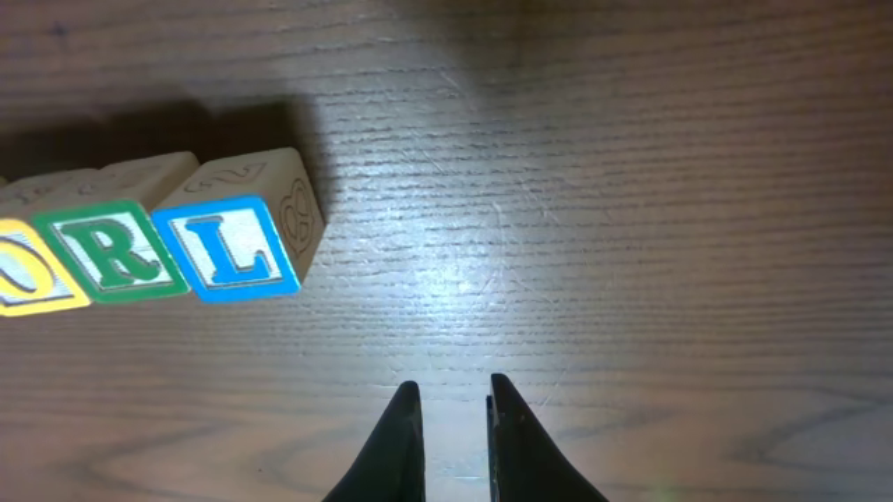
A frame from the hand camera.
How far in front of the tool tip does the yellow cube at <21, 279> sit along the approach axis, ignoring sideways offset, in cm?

3.5

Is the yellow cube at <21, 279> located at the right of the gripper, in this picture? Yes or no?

No.

